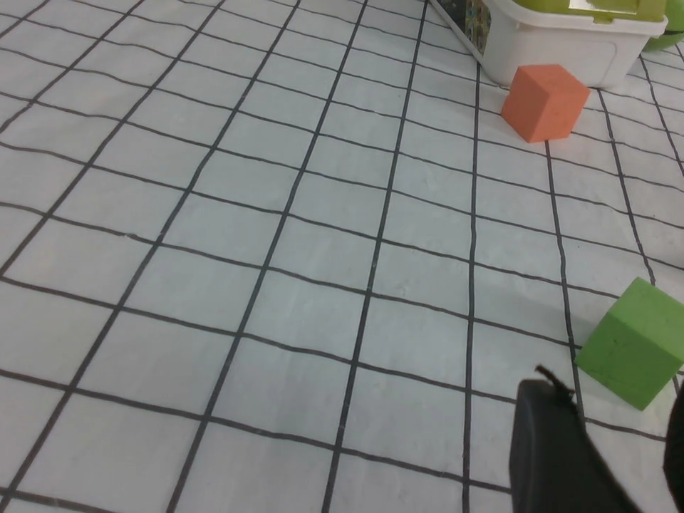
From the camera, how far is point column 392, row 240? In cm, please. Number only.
32

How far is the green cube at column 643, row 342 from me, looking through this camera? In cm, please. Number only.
26

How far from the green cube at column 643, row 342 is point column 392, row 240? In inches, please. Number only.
5

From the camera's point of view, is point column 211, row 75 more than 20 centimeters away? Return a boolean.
True

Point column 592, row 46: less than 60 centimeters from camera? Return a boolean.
True

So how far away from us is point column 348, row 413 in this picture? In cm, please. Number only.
24

